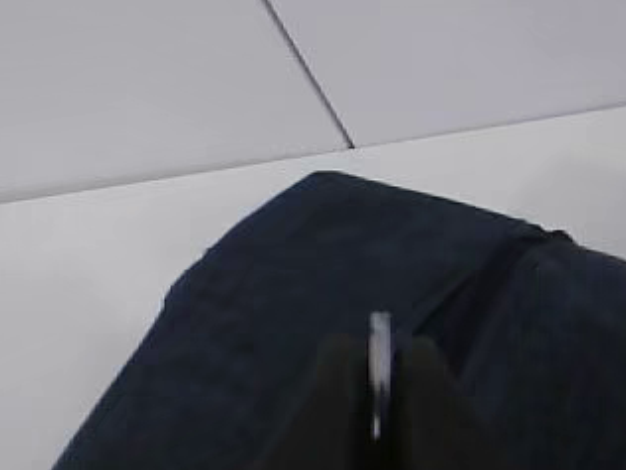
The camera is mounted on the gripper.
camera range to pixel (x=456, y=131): 0.495 meters.
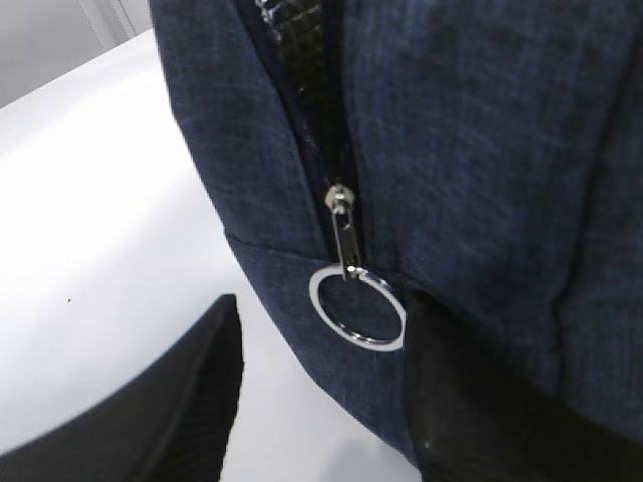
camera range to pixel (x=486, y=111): 0.076 meters.
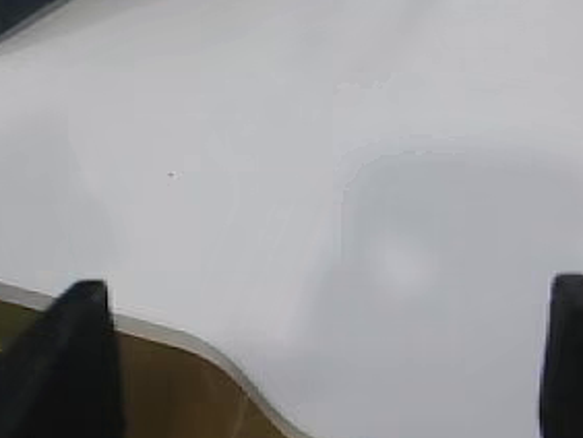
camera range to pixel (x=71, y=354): 0.100 meters.
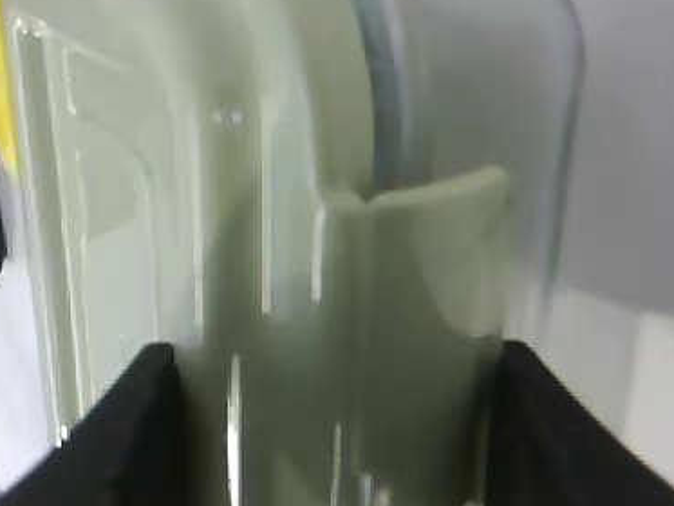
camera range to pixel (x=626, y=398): 0.150 meters.
